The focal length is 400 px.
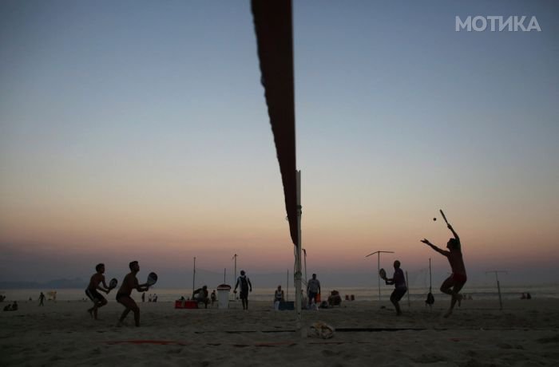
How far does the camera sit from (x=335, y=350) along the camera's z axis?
17.3 feet

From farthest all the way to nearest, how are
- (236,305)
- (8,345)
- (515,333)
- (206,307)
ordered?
(236,305)
(206,307)
(515,333)
(8,345)

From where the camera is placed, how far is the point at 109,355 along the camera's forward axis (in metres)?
5.03

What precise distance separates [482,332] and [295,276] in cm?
353

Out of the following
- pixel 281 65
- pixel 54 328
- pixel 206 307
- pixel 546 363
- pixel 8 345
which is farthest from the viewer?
pixel 206 307

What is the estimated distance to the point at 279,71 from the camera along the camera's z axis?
7.47ft

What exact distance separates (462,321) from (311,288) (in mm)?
7933

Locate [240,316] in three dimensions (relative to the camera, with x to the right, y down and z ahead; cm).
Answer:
(-113, 388, 1176)

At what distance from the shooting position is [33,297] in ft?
233

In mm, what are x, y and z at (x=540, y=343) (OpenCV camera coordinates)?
(3705, 2275, 5723)

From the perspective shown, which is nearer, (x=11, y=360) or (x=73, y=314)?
(x=11, y=360)

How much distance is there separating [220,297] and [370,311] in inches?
303

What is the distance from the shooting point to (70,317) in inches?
489

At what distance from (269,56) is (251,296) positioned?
200 feet

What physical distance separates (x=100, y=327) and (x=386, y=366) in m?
7.45

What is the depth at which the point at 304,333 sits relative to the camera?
6785 mm

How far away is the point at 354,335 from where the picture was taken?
6.93 metres

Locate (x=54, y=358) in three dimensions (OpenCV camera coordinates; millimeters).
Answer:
(-2738, 2135, 4906)

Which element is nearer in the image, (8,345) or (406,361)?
(406,361)

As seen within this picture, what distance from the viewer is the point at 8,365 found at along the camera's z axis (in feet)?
15.1

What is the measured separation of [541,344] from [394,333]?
2.25 metres

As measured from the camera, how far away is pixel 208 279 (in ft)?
92.7

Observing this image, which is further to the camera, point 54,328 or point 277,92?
point 54,328
